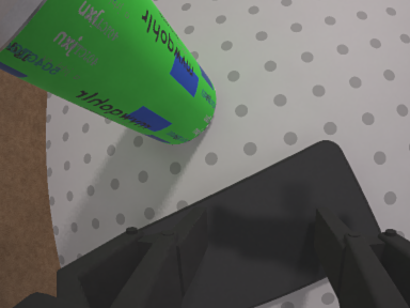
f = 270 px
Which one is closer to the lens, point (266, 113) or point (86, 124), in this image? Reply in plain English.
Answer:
Point (266, 113), I think.
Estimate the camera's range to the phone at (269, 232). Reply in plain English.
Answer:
Roughly 5.5 inches.
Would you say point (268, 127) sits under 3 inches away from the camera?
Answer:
no
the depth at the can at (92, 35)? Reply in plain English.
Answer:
Depth: 2.7 inches.
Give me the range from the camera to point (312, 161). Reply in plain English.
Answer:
I'd say 5.5 inches.
